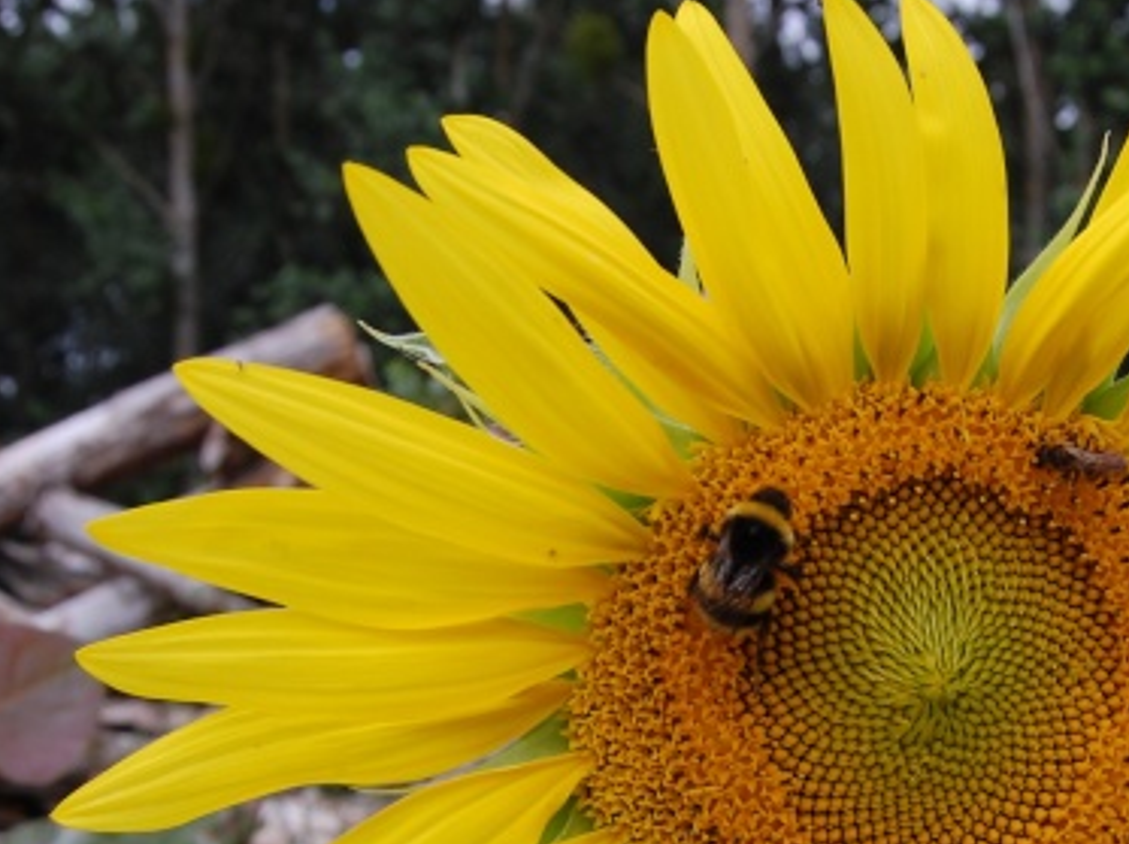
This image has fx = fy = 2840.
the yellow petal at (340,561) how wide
roughly 15 mm
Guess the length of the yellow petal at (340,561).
Around 64 mm, longest side.
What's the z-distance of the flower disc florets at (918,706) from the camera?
Depth: 406 mm.
